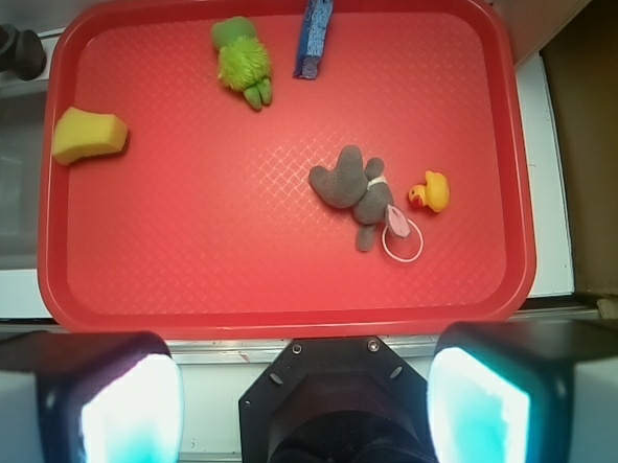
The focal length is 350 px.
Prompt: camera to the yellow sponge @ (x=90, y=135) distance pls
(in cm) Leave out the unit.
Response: 27.7

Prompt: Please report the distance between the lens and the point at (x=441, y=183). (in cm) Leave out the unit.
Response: 29.3

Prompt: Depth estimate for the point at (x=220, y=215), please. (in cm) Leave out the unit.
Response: 30.2

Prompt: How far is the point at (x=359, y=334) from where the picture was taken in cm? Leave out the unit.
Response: 28.4

